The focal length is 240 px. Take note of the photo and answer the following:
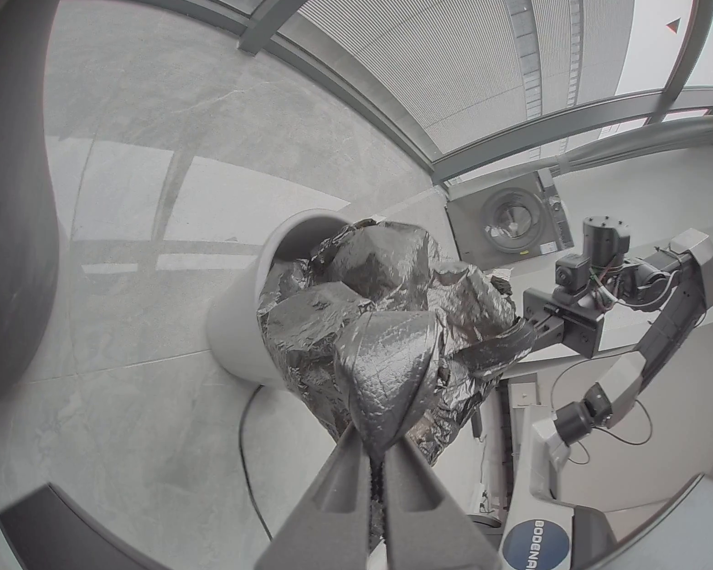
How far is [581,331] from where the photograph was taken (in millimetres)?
181

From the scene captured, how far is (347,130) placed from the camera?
832 mm

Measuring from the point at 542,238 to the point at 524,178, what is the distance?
443mm

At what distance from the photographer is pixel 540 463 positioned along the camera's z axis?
0.869 feet

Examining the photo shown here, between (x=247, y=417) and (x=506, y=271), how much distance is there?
1.715m

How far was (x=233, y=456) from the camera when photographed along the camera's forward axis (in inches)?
11.78

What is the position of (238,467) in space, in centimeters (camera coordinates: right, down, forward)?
(-19.5, 28.9, 29.7)

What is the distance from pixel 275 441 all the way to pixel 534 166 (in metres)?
2.125

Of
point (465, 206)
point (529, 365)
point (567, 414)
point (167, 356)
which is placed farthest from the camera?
point (465, 206)

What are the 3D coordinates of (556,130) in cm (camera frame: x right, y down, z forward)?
(126.6, -102.9, 105.8)

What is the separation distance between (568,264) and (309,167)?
24.62 inches

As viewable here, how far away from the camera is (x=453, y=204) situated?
1686 mm

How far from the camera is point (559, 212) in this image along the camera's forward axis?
1.212 meters

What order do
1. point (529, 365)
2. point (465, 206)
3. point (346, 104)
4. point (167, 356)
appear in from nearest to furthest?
point (167, 356) → point (346, 104) → point (529, 365) → point (465, 206)

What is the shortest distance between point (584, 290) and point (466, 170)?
5.310 ft

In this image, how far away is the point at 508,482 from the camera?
1.871 meters

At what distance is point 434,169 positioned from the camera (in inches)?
63.40

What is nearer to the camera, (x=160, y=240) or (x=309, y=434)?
(x=160, y=240)

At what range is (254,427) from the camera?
13.53 inches

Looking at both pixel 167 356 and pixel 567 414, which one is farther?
pixel 567 414

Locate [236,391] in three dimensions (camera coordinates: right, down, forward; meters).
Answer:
(-0.200, 0.172, 0.347)

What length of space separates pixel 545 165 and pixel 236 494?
2.267 metres
